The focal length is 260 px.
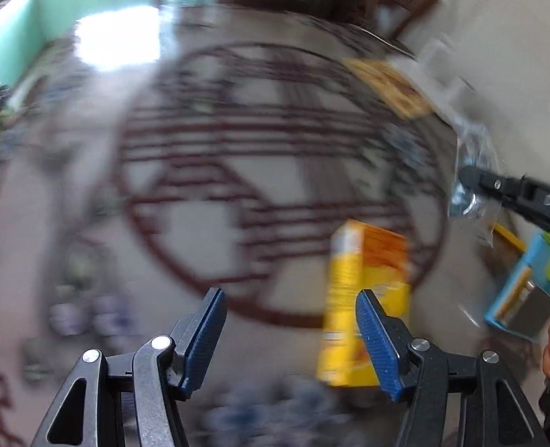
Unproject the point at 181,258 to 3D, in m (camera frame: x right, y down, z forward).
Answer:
(-0.078, 0.028, 0.200)

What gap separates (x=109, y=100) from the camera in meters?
0.247

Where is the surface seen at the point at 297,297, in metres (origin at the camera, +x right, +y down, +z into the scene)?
(0.018, 0.063, 0.209)

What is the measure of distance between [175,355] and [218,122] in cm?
25.1

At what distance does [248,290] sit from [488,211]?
0.198 meters

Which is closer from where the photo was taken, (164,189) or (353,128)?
(164,189)

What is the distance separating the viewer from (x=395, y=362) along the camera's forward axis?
0.067 metres

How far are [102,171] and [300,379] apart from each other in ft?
0.874

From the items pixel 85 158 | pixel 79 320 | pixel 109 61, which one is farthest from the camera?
pixel 109 61

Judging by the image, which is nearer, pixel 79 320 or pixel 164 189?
pixel 79 320

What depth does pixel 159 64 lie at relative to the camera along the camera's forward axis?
289 millimetres

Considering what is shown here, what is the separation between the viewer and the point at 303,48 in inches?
15.03

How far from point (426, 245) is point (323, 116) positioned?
0.207 metres

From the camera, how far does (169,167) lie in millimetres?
230

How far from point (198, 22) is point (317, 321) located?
0.524 metres

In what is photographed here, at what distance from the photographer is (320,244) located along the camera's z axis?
235mm

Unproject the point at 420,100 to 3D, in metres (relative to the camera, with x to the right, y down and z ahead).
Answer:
(0.283, -0.244, 0.402)

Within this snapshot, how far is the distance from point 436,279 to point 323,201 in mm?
165

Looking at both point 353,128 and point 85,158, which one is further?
point 353,128

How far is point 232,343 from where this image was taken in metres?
0.183

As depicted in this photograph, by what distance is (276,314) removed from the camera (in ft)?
0.657

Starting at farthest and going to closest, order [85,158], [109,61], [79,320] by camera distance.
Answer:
[109,61]
[85,158]
[79,320]

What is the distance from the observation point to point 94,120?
0.231m
